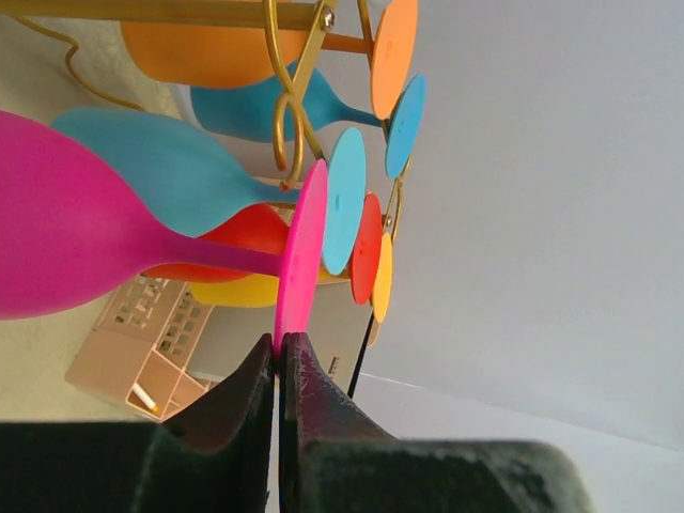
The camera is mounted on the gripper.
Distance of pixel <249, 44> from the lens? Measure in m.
The camera is 0.261 m from pixel <249, 44>.

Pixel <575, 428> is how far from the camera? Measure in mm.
The camera is 1055 mm from pixel <575, 428>.

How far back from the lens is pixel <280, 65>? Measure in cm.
I'd say 15.7 cm.

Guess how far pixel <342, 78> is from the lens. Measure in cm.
Depth: 52.4 cm.

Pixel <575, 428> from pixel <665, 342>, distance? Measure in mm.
Just about 410 mm.

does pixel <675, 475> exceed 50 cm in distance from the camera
Yes

